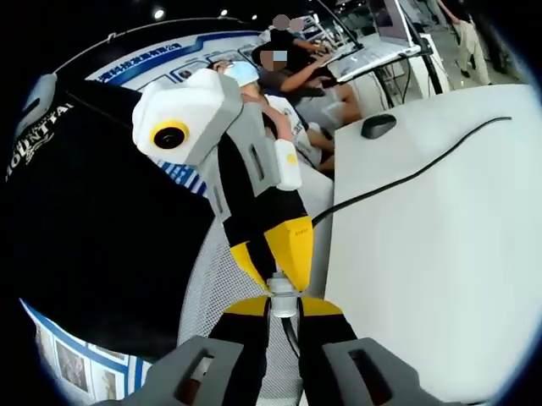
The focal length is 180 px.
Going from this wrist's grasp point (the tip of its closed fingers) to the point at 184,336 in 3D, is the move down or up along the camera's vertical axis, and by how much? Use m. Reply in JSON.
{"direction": "down", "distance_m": 0.090}

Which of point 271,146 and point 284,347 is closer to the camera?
point 271,146

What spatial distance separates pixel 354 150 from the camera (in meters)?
0.376

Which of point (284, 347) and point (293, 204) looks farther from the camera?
point (284, 347)

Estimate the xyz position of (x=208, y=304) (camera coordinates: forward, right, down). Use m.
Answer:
(0.198, -0.090, 0.124)

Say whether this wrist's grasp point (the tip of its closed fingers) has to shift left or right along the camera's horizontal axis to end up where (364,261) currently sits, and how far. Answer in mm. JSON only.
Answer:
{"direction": "right", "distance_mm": 119}

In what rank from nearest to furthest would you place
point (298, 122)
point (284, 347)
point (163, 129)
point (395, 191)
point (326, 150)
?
point (163, 129)
point (284, 347)
point (395, 191)
point (298, 122)
point (326, 150)

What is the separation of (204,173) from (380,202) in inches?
10.33

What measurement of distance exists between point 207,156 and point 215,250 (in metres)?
0.155

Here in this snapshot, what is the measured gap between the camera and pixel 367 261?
0.737ft

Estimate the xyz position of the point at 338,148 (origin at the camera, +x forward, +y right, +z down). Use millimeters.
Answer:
(423, 154, -159)

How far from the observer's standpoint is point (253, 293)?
236 millimetres

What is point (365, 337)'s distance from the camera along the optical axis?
0.162 m

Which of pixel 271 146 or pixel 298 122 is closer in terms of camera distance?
pixel 271 146

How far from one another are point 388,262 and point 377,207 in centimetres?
9.7

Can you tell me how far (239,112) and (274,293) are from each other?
4.83 inches

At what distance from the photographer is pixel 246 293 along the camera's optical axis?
23.2cm

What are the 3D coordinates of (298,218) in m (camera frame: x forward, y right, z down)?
(0.103, 0.012, 0.005)

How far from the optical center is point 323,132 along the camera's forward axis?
3.034 feet

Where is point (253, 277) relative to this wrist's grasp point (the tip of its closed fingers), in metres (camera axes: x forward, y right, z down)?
(0.001, -0.022, -0.011)

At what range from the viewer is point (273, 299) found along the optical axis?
10.9 centimetres

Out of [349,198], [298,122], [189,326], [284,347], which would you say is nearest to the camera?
[189,326]

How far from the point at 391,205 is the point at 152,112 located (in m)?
0.310

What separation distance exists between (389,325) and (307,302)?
155mm

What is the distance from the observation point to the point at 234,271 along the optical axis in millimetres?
244

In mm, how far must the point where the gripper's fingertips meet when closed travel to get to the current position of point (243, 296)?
129

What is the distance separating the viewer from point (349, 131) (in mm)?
432
